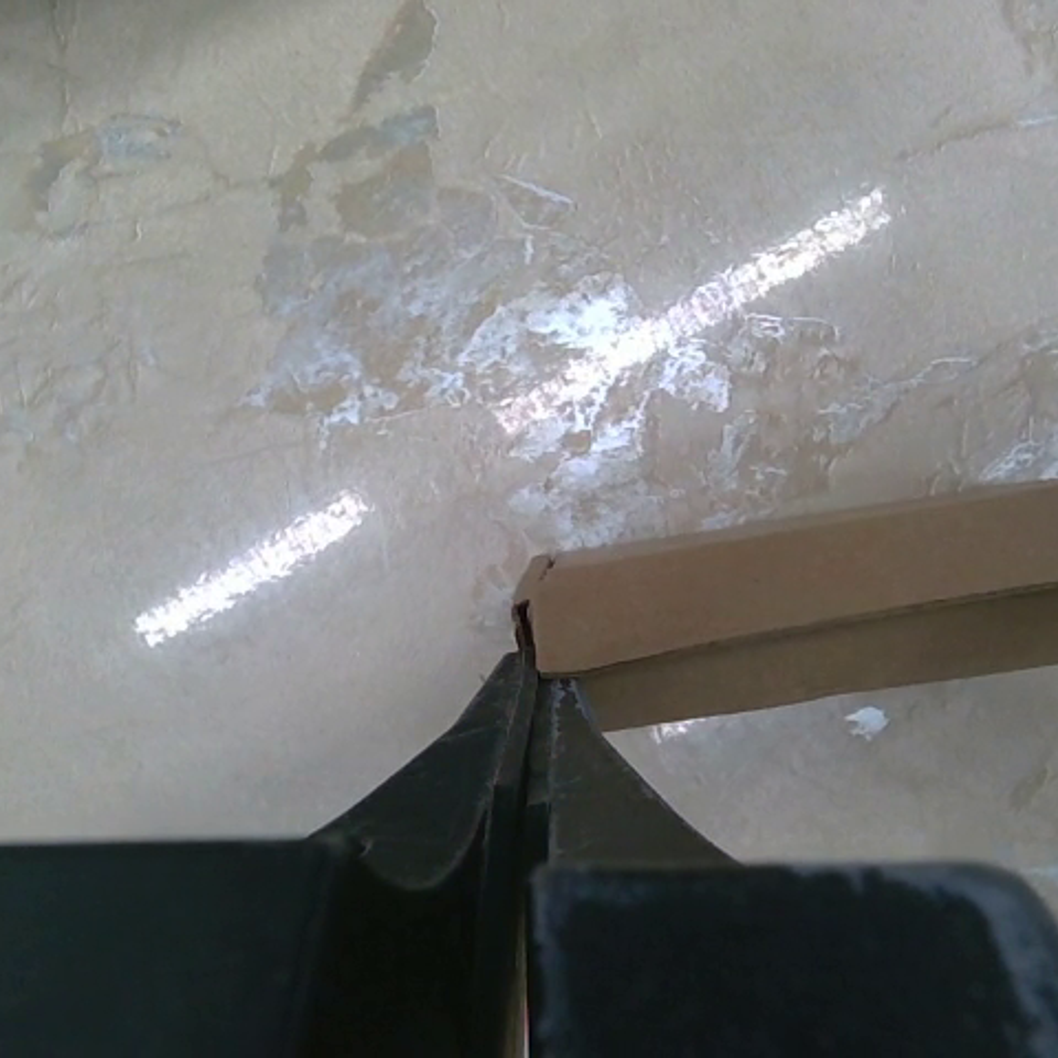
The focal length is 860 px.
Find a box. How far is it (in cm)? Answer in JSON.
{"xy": [1006, 578], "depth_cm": 13.4}
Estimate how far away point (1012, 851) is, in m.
0.238
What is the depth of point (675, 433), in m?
0.232
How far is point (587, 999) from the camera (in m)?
0.030
